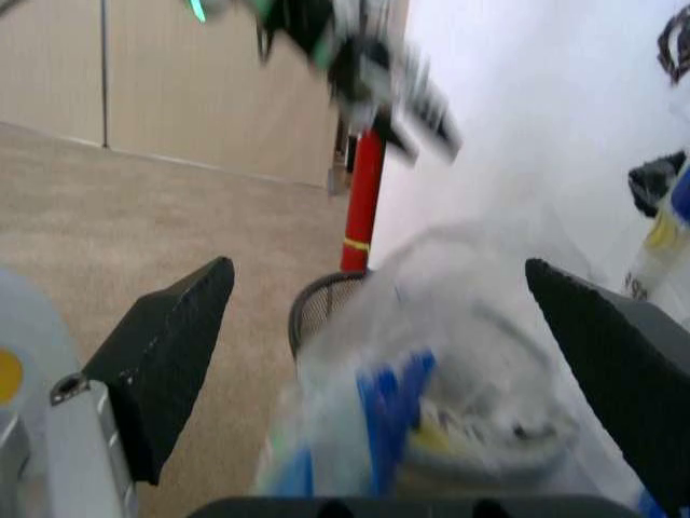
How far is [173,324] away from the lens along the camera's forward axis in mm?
81

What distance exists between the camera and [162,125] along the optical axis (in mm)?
2020

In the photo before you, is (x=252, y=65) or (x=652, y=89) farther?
(x=252, y=65)

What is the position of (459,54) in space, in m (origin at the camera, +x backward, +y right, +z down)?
(-0.783, 0.271, -0.350)

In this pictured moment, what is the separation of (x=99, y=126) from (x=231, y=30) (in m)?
0.842

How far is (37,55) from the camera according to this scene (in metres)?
1.799

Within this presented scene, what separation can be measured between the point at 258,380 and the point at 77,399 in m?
0.635

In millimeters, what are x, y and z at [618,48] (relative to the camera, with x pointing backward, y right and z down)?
(-487, 394, -226)

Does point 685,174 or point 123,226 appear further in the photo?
point 123,226

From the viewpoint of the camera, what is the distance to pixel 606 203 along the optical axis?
1.616ft

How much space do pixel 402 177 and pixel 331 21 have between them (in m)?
0.715

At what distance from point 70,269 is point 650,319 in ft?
3.576

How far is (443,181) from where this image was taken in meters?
0.819

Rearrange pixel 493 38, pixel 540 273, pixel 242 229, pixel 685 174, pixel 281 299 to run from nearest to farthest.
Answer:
pixel 540 273 → pixel 685 174 → pixel 493 38 → pixel 281 299 → pixel 242 229

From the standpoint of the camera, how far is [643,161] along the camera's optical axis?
17.89 inches

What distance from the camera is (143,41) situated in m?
1.879

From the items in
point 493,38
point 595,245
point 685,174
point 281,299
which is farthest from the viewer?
point 281,299

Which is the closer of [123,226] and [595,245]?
[595,245]

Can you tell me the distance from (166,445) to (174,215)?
141.0 cm

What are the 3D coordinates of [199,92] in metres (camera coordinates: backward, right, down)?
(-2.008, -0.802, -0.730)

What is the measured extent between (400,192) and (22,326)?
83.5 cm

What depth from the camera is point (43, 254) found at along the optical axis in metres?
0.907

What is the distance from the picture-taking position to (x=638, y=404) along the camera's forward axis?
7.8cm
